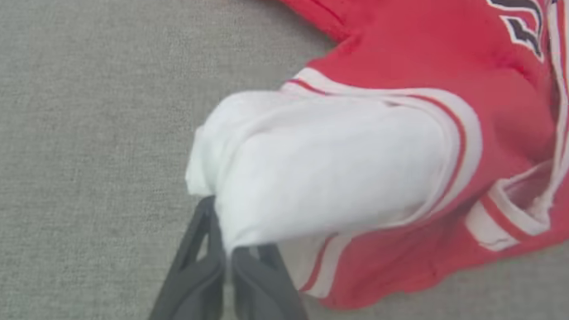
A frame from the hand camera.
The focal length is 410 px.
Input: please estimate depth for the spot at pixel x=457, y=167
Use m. Answer in JSON.
Output: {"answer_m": 0.119}
Input: Is the spot at pixel x=533, y=91 or is the spot at pixel x=10, y=98 the farther one from the camera? Answer in JSON.
Output: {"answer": "spot at pixel x=10, y=98"}
Input: Give me the range from the camera to the spot at pixel x=108, y=270. Use m. Answer in JSON.
Output: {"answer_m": 0.162}
Input: How far off is the spot at pixel x=500, y=179 from whoever took this picture (m)? Answer in JSON.
Output: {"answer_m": 0.143}
Input: Depth reading at the spot at pixel x=161, y=117 (m)? Answer in JSON.
Output: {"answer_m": 0.206}
